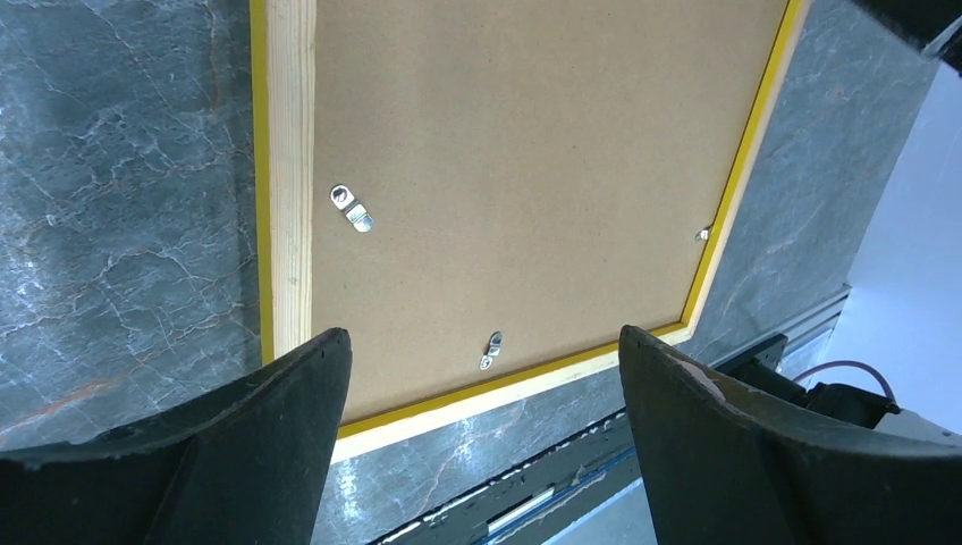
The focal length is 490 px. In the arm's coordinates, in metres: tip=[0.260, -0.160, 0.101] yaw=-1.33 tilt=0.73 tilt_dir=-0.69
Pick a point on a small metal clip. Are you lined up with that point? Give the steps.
Small metal clip: pixel (348, 204)
Spot straight below the gripper: (368, 243)
Gap right in the picture ≈ -0.006 m
Gap up in the picture ≈ 0.019 m
Picture right, in the arm's axes = (cos(yaw), sin(yaw)) = (cos(-1.33), sin(-1.33)) = (0.238, -0.971)
Picture up, in the arm's axes = (-sin(yaw), cos(yaw)) = (0.971, 0.238)
Move = gap right × picture right + gap up × picture up = -0.006 × (0.238, -0.971) + 0.019 × (0.971, 0.238) = (0.017, 0.010) m
Goal = tip + move = (0.260, -0.160) + (0.017, 0.010) = (0.277, -0.150) m
Distance to move = √(0.017² + 0.010²) = 0.01972 m
Lined up (within 0.02 m)? 0.01972 < 0.02, so yes
